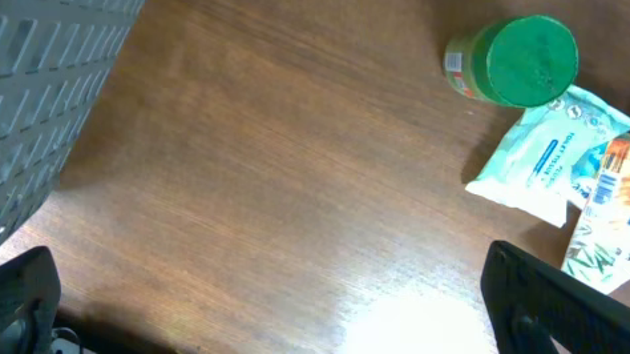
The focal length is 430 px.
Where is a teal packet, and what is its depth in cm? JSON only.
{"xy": [560, 128], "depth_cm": 34.7}
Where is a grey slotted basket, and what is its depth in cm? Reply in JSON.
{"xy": [8, 61], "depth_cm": 17.5}
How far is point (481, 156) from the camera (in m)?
0.397
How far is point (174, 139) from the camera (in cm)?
39.5
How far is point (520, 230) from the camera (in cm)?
40.7
